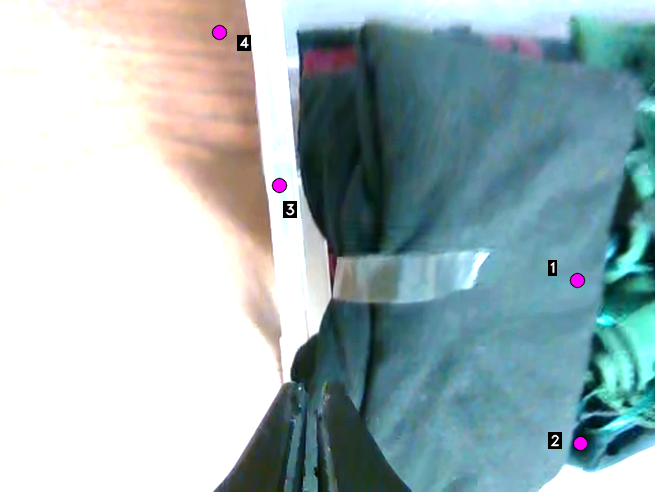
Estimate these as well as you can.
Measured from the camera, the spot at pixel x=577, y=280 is 166 mm away.
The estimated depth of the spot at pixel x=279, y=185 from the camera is 150 mm.
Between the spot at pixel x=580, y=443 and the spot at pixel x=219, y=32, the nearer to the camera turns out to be the spot at pixel x=580, y=443.
